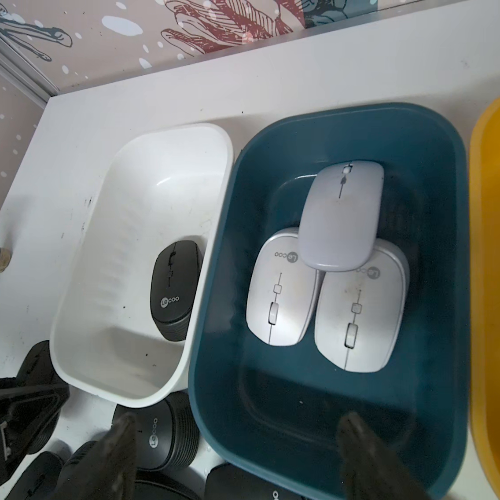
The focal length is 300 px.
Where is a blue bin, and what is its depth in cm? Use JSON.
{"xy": [271, 397], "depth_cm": 24.6}
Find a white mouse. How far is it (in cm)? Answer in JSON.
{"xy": [362, 295], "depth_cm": 21.5}
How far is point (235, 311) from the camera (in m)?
0.26
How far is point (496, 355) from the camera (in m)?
0.20
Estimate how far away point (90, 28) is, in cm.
48.2
